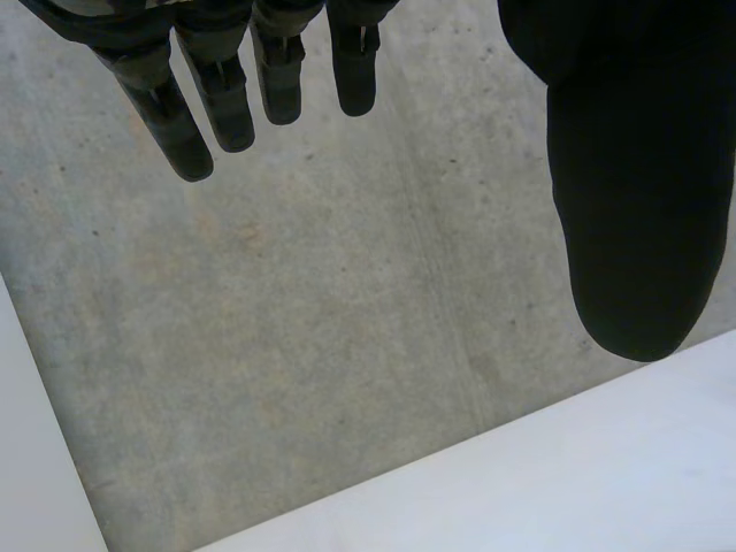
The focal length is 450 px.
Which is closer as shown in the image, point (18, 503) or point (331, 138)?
point (18, 503)

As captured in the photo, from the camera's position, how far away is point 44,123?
0.584 m

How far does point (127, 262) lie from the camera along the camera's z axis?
61.2 cm

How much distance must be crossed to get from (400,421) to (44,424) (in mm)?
481

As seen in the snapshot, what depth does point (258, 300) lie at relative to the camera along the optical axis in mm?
648

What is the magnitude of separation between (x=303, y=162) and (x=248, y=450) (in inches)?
16.72

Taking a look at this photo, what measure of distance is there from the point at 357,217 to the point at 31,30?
484 millimetres

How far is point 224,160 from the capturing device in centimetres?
63.1

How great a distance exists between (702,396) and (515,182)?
410 mm

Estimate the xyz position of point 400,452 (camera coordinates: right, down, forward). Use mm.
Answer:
(49, 267, 696)

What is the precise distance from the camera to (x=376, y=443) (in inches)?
27.12

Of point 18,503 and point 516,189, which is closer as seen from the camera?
point 18,503

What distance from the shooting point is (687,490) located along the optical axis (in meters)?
0.478

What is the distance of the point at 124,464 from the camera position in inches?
24.46

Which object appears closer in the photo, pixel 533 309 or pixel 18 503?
pixel 18 503

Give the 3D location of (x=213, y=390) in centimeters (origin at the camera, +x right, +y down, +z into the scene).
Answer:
(-22.2, 15.8, 64.1)

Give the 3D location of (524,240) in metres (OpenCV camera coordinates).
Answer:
(0.250, -0.062, 0.723)

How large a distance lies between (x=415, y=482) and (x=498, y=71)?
63.4 centimetres

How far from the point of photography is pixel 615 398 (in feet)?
2.290

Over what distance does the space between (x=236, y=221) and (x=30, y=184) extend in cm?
26.4

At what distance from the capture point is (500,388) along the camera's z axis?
725 millimetres
